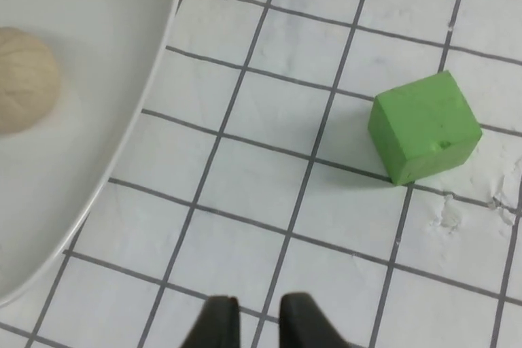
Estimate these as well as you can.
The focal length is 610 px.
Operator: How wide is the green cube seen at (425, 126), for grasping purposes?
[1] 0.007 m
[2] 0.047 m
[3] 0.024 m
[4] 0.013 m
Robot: 2
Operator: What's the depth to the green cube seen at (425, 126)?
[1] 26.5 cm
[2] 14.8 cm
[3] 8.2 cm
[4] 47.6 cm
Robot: 1
